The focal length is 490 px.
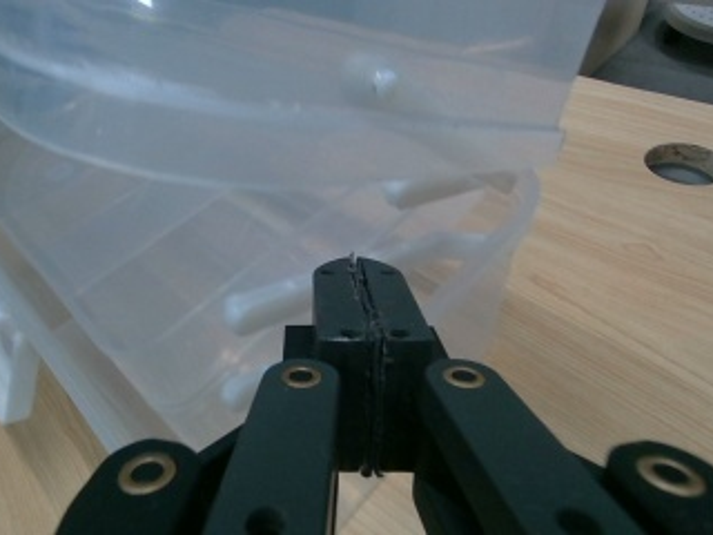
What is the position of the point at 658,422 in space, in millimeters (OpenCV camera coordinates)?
(137, 71, 232)

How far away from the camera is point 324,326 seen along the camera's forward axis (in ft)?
0.282

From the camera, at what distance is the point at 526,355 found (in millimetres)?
262

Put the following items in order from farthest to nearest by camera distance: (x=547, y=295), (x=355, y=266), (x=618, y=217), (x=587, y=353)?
(x=618, y=217), (x=547, y=295), (x=587, y=353), (x=355, y=266)

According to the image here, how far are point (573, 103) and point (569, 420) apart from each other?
291 mm

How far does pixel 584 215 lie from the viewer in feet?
1.083

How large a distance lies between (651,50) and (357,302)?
1973mm

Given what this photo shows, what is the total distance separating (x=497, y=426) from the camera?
6.4cm

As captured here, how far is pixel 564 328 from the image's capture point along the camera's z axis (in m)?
0.271

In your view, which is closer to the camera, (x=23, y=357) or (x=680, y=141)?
(x=23, y=357)

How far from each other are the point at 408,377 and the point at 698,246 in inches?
11.59

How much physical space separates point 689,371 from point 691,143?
203mm

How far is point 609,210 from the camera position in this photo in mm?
331

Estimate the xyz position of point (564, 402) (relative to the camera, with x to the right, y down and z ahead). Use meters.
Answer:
(0.100, 0.065, 0.242)

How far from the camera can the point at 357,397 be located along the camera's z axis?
0.084m

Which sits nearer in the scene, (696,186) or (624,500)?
(624,500)

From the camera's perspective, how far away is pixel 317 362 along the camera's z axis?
0.077 meters
